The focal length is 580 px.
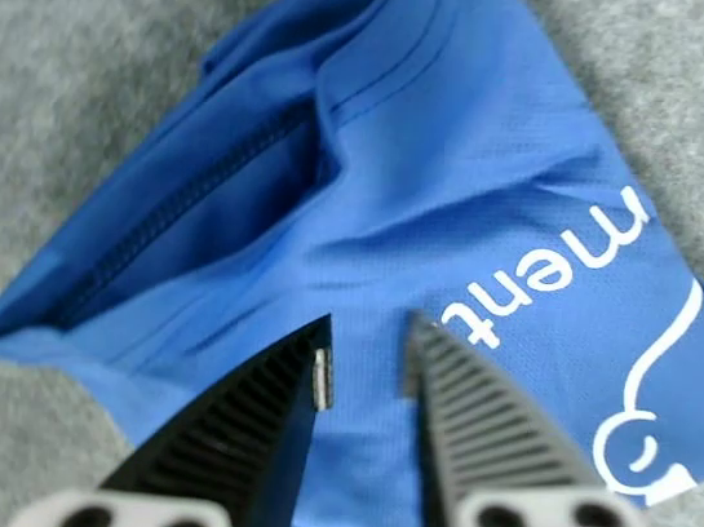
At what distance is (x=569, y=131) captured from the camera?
0.149 meters

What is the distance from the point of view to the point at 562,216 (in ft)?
0.504

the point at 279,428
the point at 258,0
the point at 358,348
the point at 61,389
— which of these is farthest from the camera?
the point at 61,389

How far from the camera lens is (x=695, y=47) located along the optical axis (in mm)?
149

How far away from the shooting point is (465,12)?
0.451 ft

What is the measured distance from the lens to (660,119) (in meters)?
0.156

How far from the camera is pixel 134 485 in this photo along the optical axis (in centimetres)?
8.0

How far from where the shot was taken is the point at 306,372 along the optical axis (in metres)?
0.112

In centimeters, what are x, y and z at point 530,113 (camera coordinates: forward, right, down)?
(14.8, 4.6, -3.8)

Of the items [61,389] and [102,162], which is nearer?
[102,162]

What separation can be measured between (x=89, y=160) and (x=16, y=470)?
114mm

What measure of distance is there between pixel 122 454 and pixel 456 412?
146mm

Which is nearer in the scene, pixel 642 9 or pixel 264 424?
pixel 264 424

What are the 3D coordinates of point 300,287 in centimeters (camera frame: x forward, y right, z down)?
(16.1, -1.4, 0.7)

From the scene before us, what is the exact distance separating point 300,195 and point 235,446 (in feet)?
0.261

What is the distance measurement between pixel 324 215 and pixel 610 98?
82 mm

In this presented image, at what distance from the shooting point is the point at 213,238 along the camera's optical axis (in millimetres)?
158
